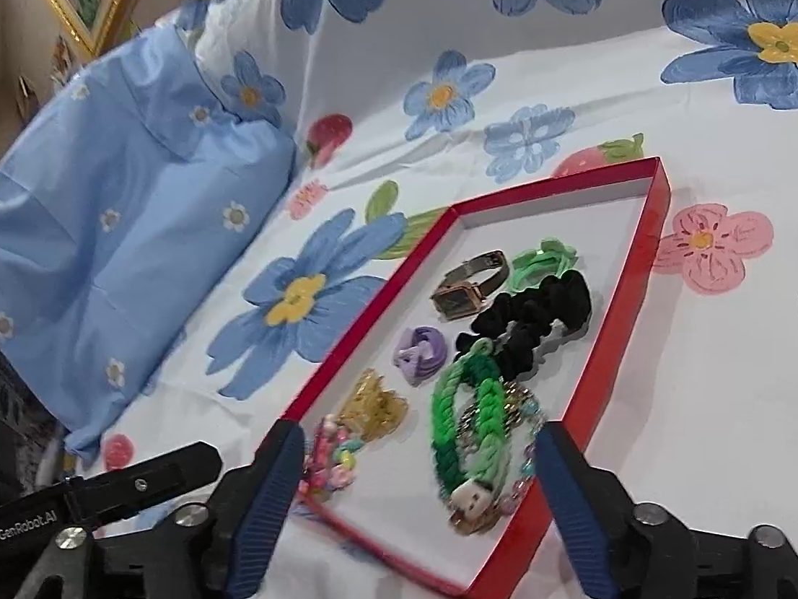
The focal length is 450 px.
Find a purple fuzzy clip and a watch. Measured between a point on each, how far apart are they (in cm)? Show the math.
Purple fuzzy clip: pixel (420, 355), depth ≈ 29.4 cm
Watch: pixel (456, 296), depth ≈ 31.7 cm
Difference across the image ≈ 4.8 cm
Depth difference = 31.7 − 29.4 = 2.3 cm
Total distance = √(difference across the image² + depth difference²) = √(4.8² + 2.3²) = 5.3 cm
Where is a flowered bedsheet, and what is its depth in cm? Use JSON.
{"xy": [672, 32], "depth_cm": 35.6}
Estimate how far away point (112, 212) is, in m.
0.711
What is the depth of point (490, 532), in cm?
17.7
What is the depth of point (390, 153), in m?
0.579
